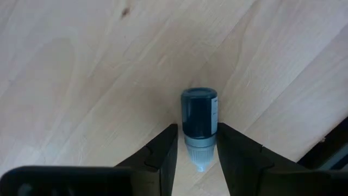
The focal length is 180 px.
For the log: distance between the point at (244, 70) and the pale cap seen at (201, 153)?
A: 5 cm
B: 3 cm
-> A
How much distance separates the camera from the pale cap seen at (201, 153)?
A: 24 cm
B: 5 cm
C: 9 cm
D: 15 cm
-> C
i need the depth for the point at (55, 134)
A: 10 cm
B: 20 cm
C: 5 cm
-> A
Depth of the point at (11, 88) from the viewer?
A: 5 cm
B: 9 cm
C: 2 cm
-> B
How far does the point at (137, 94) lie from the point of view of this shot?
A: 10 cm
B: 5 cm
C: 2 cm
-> A
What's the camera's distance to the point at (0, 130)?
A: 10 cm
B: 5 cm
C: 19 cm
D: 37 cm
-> A
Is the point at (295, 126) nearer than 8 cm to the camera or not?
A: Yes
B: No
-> B
